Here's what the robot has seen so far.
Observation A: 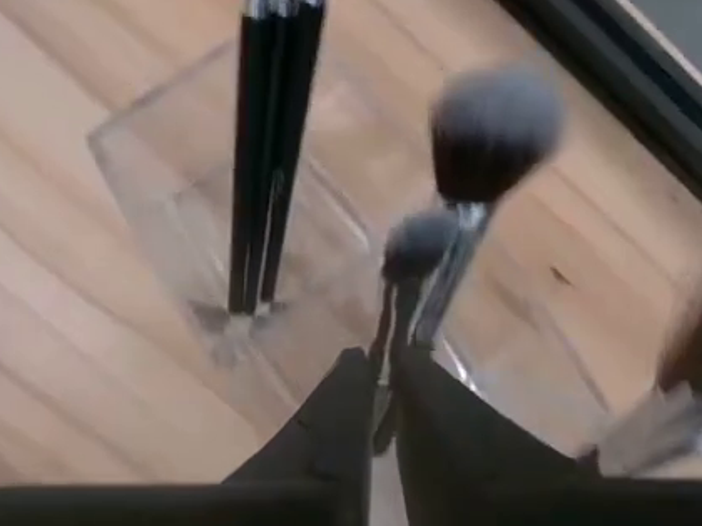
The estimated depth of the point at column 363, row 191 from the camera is 207 millimeters.
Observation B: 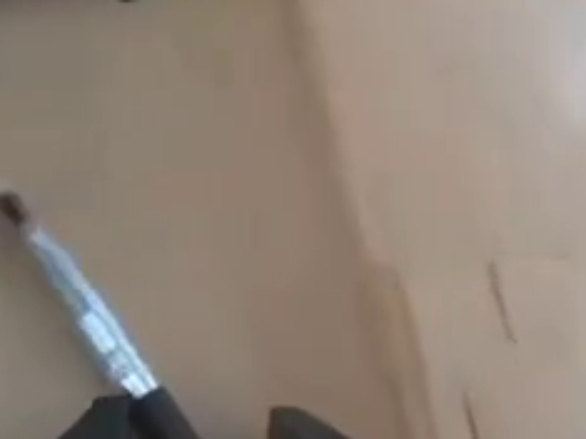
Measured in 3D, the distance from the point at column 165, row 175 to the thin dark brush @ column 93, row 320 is 28 millimeters.
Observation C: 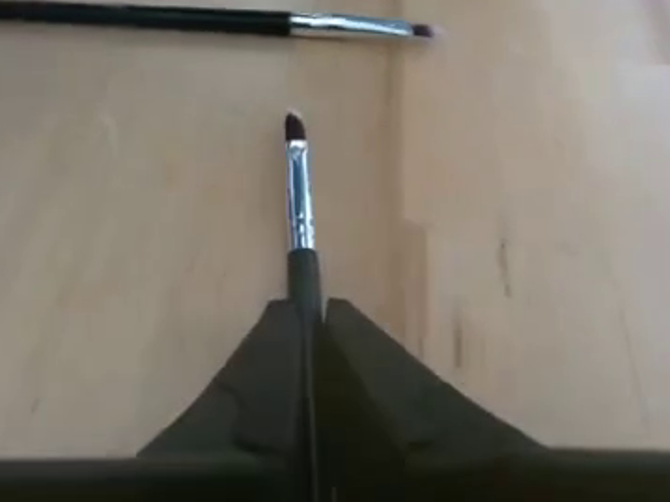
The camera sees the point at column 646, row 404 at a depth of 139 millimeters.
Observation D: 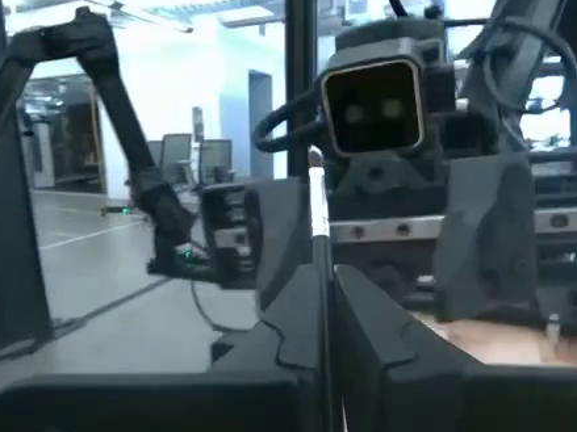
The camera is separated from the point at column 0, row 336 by 2006 millimeters.
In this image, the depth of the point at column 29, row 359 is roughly 2018 millimeters.
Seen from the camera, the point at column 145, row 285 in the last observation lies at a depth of 2908 millimeters.
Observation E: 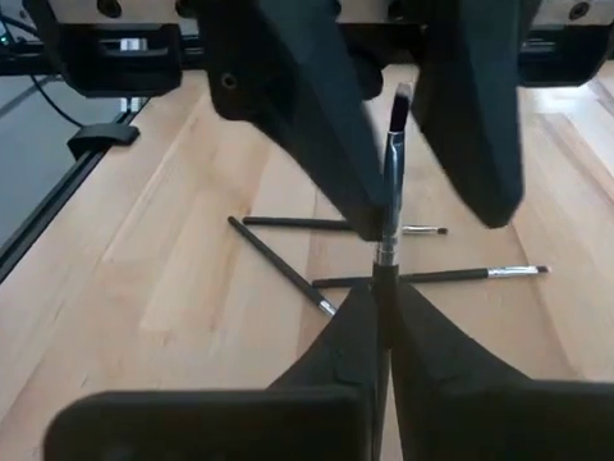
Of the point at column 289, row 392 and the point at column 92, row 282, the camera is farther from the point at column 92, row 282.
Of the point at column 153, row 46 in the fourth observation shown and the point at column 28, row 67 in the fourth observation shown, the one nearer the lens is the point at column 28, row 67 in the fourth observation shown.
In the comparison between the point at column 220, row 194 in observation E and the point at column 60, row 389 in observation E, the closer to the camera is the point at column 60, row 389 in observation E.
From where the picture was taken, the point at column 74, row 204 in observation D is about 5066 millimeters away.
